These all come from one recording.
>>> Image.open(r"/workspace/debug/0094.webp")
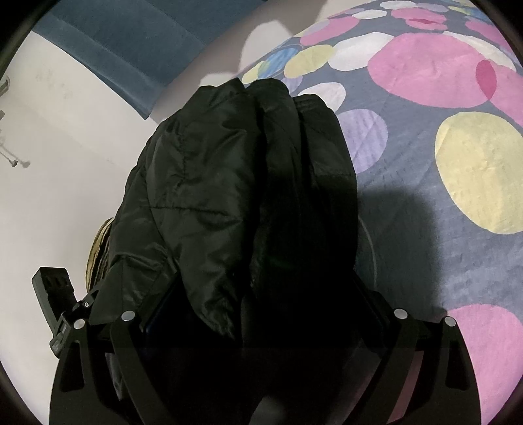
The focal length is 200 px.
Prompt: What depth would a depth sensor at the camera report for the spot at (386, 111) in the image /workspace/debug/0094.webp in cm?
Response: 12.9

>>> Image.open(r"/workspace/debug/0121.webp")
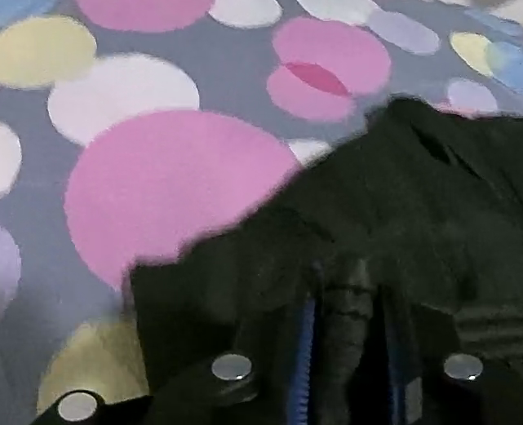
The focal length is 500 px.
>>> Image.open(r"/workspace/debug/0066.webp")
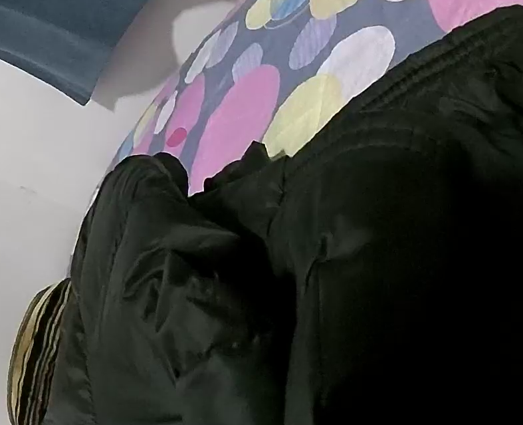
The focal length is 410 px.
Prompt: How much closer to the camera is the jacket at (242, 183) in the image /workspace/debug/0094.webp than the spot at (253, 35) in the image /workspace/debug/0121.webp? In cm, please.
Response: 35.8

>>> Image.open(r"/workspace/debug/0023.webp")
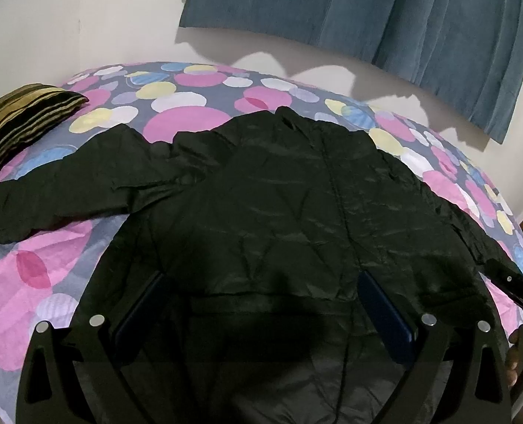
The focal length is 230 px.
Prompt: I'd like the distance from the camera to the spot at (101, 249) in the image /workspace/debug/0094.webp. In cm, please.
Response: 56.6

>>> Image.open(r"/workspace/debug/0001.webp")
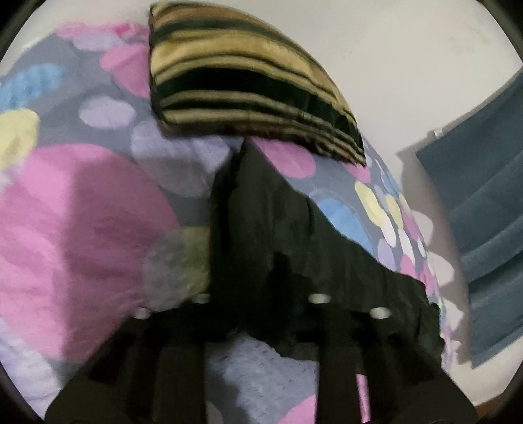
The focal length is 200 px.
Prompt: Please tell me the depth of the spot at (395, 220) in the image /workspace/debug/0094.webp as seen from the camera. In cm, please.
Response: 10.1

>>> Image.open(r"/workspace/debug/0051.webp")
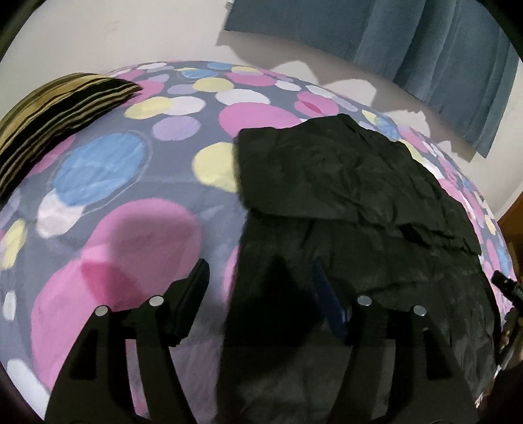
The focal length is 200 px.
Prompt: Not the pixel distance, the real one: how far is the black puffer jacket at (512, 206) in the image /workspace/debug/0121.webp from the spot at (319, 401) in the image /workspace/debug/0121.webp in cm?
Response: 29.4

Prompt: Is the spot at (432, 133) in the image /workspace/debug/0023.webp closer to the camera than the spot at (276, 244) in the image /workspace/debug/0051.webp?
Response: No.

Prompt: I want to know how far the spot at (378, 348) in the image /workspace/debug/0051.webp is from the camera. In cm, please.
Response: 4.5

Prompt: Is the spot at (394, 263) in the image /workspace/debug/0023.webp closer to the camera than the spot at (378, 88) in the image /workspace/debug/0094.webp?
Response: No.

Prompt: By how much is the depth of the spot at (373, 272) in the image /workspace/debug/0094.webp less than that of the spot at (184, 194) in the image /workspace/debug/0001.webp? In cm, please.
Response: 2.4

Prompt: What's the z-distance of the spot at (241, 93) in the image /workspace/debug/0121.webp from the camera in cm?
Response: 39.7

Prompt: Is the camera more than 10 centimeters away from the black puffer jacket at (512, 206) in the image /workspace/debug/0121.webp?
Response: Yes.

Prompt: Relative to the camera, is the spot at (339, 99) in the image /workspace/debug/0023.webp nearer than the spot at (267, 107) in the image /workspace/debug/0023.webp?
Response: No.

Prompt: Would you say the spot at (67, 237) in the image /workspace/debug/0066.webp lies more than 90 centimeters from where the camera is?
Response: Yes.

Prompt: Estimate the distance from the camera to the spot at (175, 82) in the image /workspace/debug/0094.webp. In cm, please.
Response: 58.4

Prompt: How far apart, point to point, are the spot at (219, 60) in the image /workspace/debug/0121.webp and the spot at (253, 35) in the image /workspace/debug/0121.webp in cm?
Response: 6.0

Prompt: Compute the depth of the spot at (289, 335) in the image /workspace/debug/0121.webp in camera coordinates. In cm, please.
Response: 8.8

